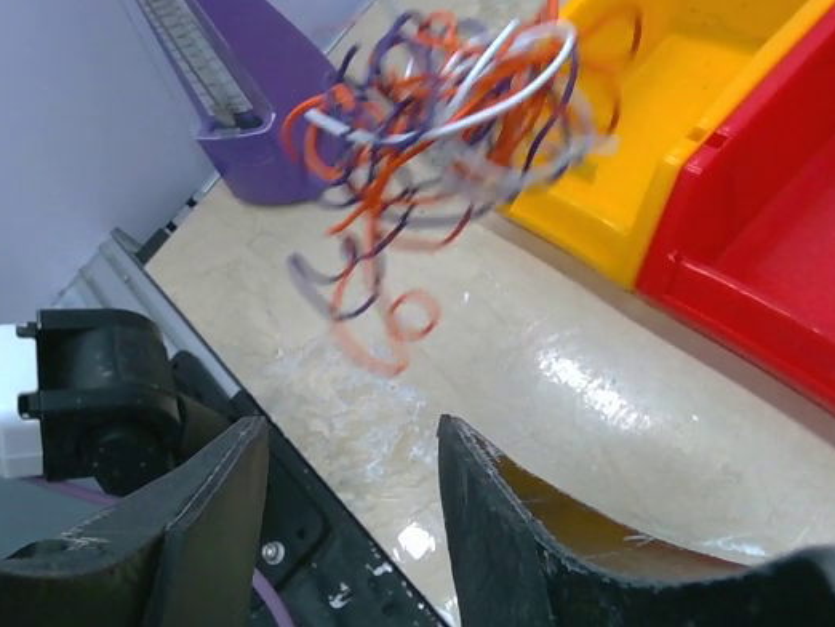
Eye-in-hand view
Prompt: In a vertically flipped version of this photo, is the yellow plastic bin at <720, 18> on the right or left?
Response: right

Prompt: Where would the red plastic bin at <749, 261> land, top or bottom, once the image is given a quarter-turn clockwise?
Response: bottom

